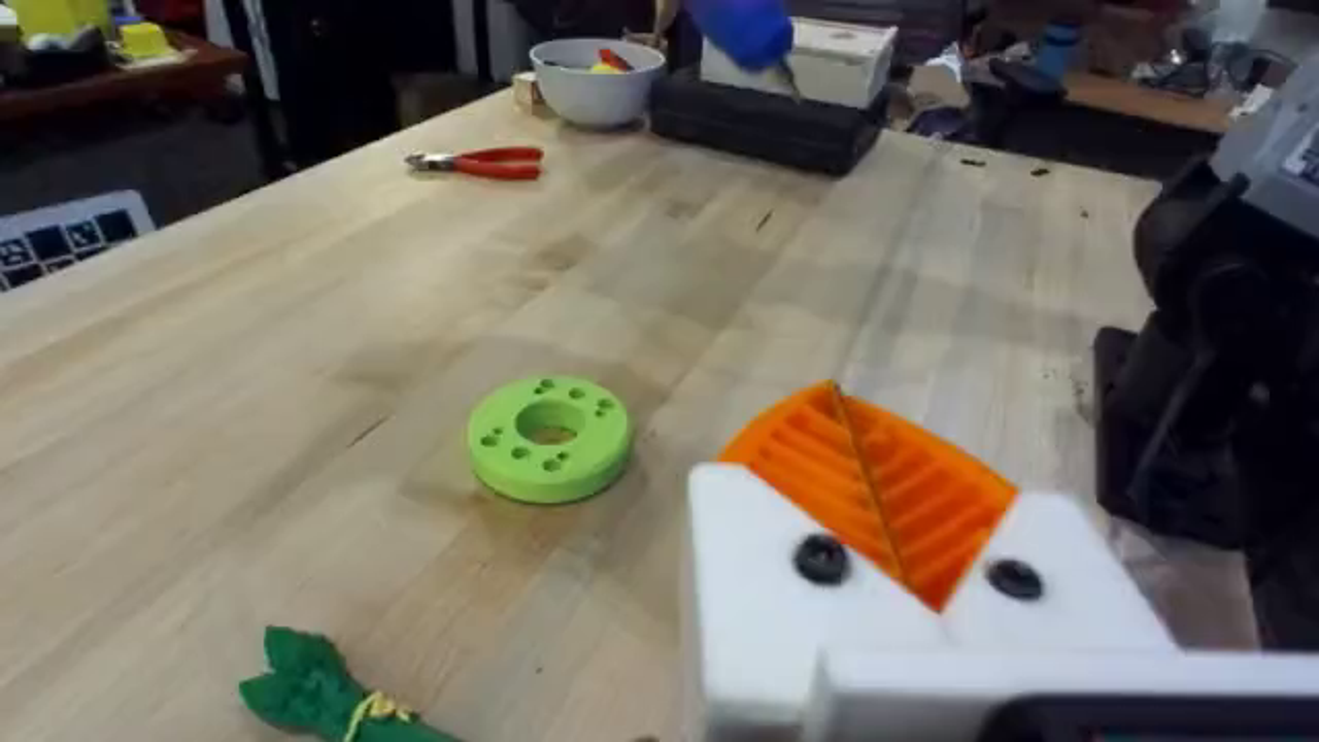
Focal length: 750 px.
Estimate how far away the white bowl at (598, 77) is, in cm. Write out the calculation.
True size ≈ 12.8 cm
Edge pixels: (536, 83), (652, 83)
Size in the image = 652 − 536 = 116 px
Distance from the camera = focal length × true size / size in the image = 750 × 12.8 / 116 = 82.8 cm
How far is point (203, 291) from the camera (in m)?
0.537
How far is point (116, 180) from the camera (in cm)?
283.3
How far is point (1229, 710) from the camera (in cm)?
8.1
